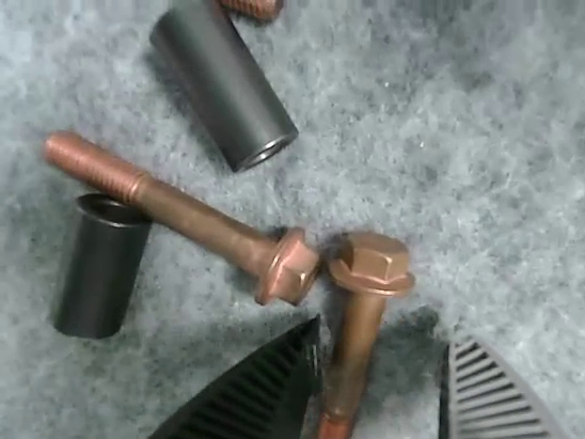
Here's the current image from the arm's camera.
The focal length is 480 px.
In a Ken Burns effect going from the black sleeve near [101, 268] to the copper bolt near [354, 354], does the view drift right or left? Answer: right
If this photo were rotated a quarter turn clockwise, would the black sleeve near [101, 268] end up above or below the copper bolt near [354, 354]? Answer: above
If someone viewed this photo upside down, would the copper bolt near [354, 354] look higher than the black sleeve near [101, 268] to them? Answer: yes
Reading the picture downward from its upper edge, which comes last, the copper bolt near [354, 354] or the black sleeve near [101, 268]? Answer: the copper bolt
